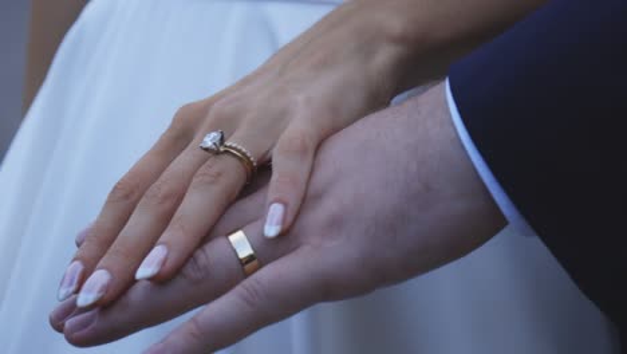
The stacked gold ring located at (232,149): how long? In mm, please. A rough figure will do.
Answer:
27 millimetres
